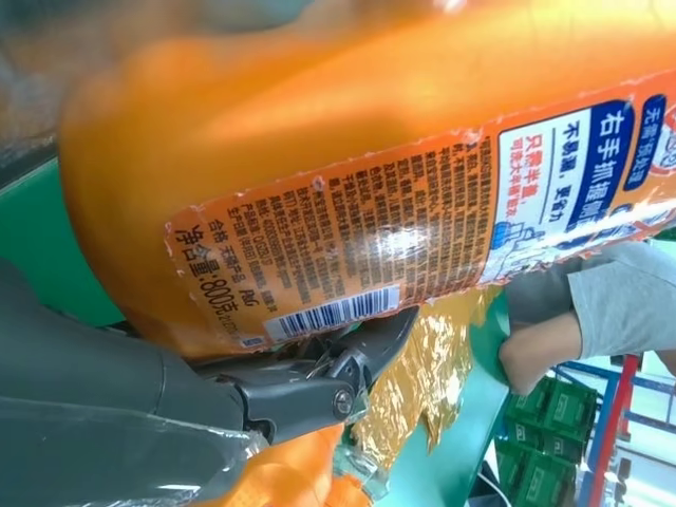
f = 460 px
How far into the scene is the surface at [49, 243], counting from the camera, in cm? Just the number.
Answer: 20.7
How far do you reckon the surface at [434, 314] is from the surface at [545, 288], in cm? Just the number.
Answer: 36.6
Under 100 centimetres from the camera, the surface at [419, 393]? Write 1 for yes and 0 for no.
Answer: 1
